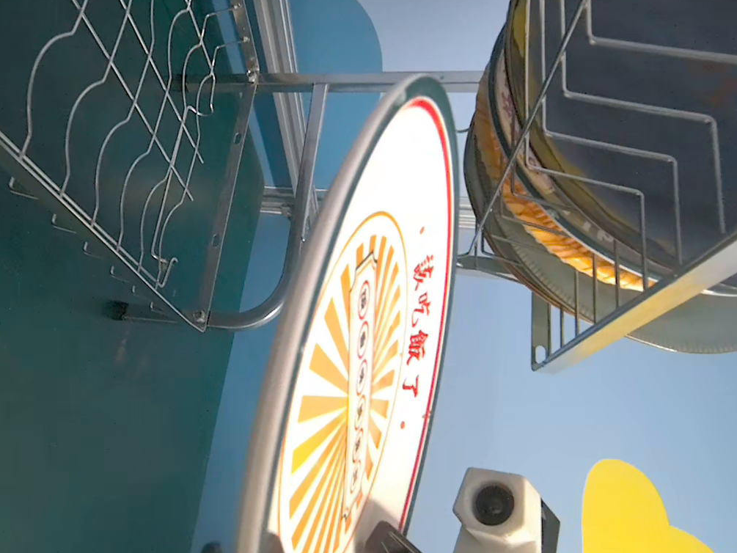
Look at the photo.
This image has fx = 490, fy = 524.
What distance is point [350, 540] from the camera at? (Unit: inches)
The distance between the lens and point [350, 540] is 6.6 inches.
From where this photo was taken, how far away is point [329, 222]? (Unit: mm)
Point [329, 222] appears at a camera distance of 89 millimeters.
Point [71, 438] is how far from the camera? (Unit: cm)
In this image, the depth of point [71, 438] is roughly 33.2 centimeters.
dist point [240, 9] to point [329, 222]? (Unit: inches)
The 3D distance between point [240, 9] and point [329, 222] comes to 15.1 inches.
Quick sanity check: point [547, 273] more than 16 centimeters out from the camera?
yes
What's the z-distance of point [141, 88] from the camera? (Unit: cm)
Point [141, 88] is at a depth of 38.2 centimeters.
